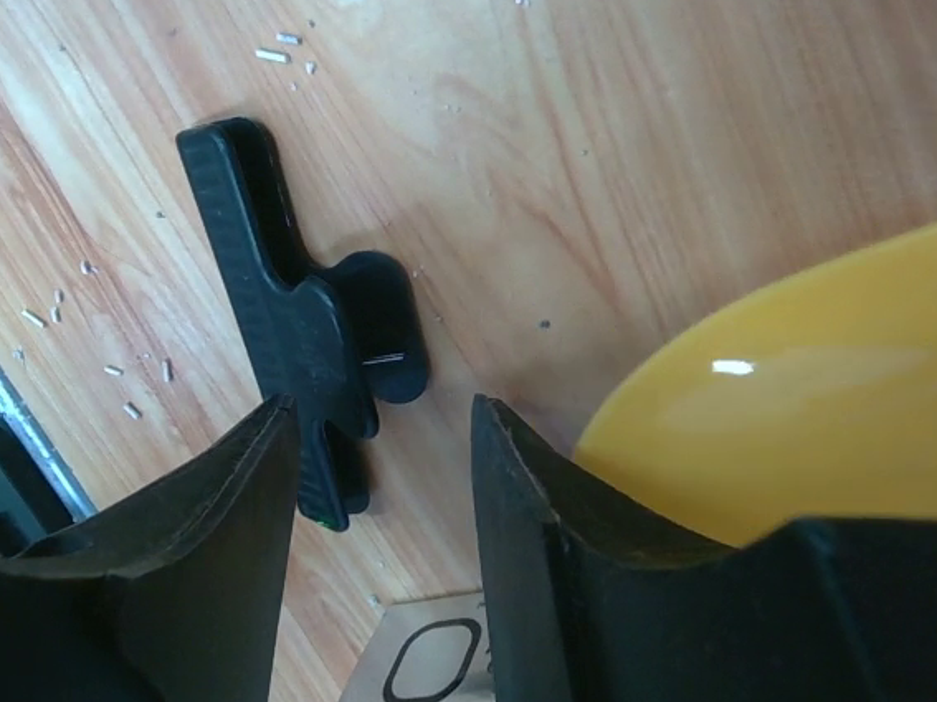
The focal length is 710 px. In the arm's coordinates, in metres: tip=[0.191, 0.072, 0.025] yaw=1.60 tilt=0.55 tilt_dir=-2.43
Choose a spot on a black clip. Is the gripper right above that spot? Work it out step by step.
Black clip: pixel (329, 319)
Where the gripper would land: (362, 403)
Gap right in the picture ≈ -0.006 m
Gap up in the picture ≈ 0.019 m
Picture right, in the arm's axes = (cos(yaw), sin(yaw)) = (cos(1.60), sin(1.60)) = (-0.029, 1.000)
Picture up, in the arm's axes = (-sin(yaw), cos(yaw)) = (-1.000, -0.029)
Move = gap right * picture right + gap up * picture up = -0.006 * (-0.029, 1.000) + 0.019 * (-1.000, -0.029) = (-0.019, -0.007) m
New position = tip + move = (0.191, 0.072) + (-0.019, -0.007) = (0.172, 0.065) m
Length of the move = sqrt((-0.019)^2 + (-0.007)^2) = 0.02025 m
Lined up (within 0.02 m)? 0.02025 >= 0.02, so no
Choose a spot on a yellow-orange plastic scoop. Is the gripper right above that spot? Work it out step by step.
Yellow-orange plastic scoop: pixel (873, 393)
Where the gripper would land: (362, 403)
Gap right in the picture ≈ 0.091 m
Gap up in the picture ≈ 0.020 m
Picture right, in the arm's axes = (cos(yaw), sin(yaw)) = (cos(1.60), sin(1.60)) = (-0.029, 1.000)
Picture up, in the arm's axes = (-sin(yaw), cos(yaw)) = (-1.000, -0.029)
Move = gap right * picture right + gap up * picture up = 0.091 * (-0.029, 1.000) + 0.020 * (-1.000, -0.029) = (-0.023, 0.090) m
New position = tip + move = (0.191, 0.072) + (-0.023, 0.090) = (0.168, 0.162) m
Length of the move = sqrt((-0.023)^2 + 0.090^2) = 0.093 m
Lined up (within 0.02 m)? 0.093 >= 0.02, so no
